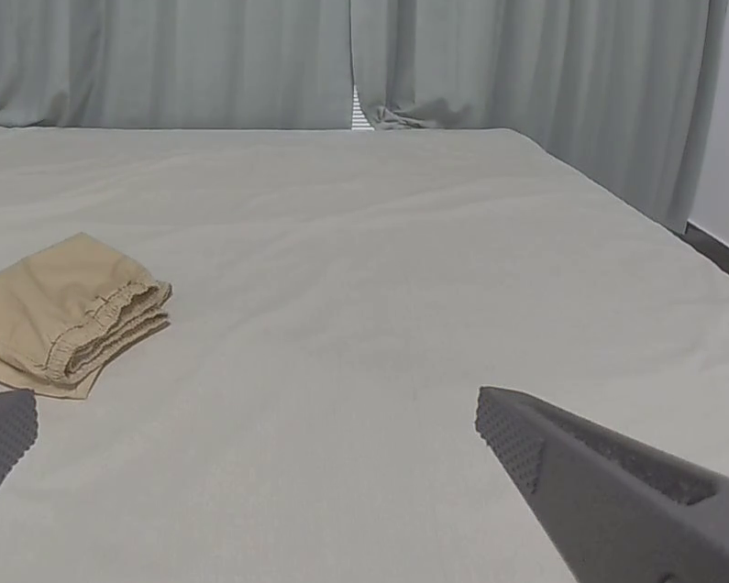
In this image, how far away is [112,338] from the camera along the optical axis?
48.4 centimetres

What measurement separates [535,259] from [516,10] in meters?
0.99

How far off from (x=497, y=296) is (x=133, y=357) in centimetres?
48.2

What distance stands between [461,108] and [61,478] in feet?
4.70

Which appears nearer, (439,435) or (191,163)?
(439,435)

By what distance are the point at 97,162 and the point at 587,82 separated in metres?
1.51

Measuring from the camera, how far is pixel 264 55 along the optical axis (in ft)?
4.16

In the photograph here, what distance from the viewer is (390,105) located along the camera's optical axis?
1.45 meters

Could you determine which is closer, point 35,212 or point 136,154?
point 35,212

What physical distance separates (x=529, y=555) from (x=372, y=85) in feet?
4.31

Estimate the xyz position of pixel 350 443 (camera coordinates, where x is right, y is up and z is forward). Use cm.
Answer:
(-1.0, -14.1, 45.2)

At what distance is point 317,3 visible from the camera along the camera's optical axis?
1197 millimetres

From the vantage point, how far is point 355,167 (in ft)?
3.65

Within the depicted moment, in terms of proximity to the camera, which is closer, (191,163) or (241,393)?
(241,393)

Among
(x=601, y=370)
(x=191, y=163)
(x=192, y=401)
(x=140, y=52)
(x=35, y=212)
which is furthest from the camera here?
(x=140, y=52)

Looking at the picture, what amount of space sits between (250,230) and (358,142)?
2.031 ft

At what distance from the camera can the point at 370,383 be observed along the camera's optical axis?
0.52m

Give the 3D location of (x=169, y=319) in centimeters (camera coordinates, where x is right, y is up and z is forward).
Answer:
(-23.3, -4.1, 55.3)

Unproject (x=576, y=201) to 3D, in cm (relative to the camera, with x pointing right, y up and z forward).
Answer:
(47.4, 17.8, 103.2)

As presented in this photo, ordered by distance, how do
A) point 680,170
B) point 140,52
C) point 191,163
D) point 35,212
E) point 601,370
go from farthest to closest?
1. point 680,170
2. point 140,52
3. point 191,163
4. point 35,212
5. point 601,370

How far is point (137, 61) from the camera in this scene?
1.21 m

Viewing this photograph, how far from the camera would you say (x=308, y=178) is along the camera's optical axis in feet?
3.35

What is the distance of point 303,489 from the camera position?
407mm
